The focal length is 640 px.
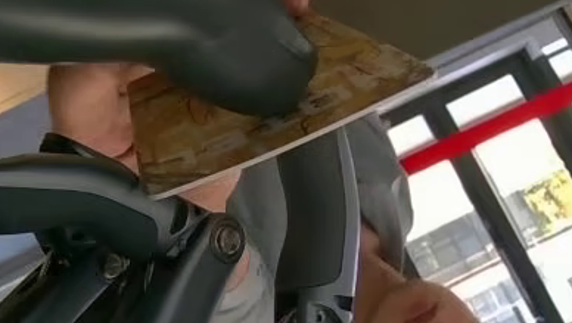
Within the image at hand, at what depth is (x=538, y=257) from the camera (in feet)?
11.183

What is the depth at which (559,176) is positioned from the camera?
11.569 ft

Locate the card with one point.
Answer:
(223, 140)

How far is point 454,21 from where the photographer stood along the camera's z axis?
364mm

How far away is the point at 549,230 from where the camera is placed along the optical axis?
3.440 metres

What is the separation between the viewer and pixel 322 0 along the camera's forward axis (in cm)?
39.3

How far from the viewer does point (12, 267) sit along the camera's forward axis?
3.015 m

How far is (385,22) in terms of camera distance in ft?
1.231

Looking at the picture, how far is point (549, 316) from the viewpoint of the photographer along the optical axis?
10.819 feet
